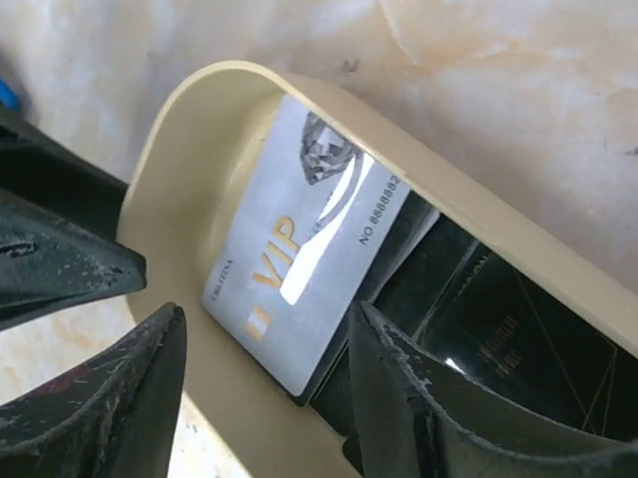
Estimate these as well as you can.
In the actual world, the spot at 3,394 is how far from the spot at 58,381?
roughly 0.309 m

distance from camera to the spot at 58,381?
Somewhere near 0.091 m.

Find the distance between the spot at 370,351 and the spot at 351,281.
Around 0.058 m.

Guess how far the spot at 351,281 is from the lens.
Approximately 0.175 m.

